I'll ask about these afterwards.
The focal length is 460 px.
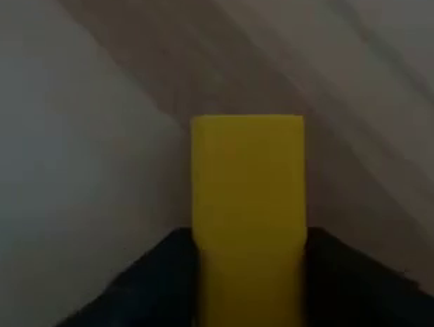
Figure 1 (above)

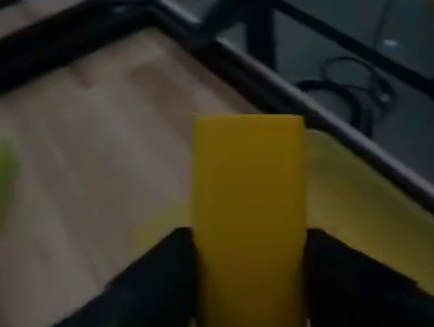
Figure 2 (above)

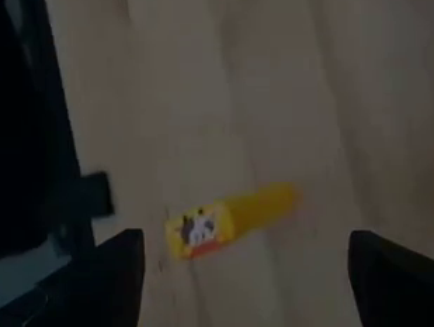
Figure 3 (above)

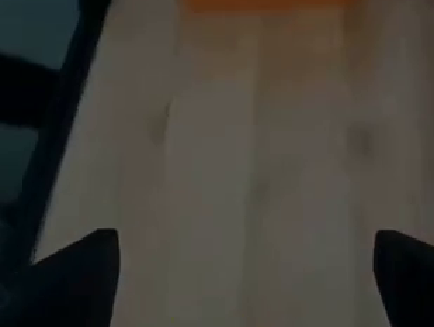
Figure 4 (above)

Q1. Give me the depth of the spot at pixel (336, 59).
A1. Roughly 24.9cm.

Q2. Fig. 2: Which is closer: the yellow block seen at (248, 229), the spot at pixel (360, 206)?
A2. The yellow block seen at (248, 229).

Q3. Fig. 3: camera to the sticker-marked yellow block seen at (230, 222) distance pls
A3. Roughly 14.7cm.

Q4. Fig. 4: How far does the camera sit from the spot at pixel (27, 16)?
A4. Roughly 31.8cm.

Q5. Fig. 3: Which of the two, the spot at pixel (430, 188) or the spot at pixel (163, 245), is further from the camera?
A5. The spot at pixel (163, 245).

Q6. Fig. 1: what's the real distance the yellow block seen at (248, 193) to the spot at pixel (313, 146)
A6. Roughly 2.4cm.

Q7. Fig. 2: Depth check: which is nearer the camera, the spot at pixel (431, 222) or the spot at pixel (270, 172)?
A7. The spot at pixel (270, 172).

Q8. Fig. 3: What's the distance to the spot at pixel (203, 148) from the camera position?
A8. Roughly 23.4cm.

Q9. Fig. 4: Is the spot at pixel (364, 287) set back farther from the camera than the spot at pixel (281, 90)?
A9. No.

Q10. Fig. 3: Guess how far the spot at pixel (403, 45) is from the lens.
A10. Roughly 19.3cm.

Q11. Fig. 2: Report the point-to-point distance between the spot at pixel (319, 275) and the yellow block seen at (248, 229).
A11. Roughly 1.8cm.

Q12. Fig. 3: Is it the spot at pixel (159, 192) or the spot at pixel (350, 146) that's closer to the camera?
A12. The spot at pixel (350, 146).

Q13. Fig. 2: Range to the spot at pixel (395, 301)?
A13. Roughly 7.0cm.

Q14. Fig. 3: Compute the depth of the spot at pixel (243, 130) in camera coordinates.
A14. Roughly 22.5cm.

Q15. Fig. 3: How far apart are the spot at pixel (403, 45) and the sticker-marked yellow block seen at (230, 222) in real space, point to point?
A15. Roughly 11.0cm.

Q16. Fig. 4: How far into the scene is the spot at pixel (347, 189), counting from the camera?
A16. Roughly 21.1cm.

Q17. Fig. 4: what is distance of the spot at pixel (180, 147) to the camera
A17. Roughly 24.0cm.

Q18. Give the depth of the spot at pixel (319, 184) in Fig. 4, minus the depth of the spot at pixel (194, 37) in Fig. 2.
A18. -21.2cm.

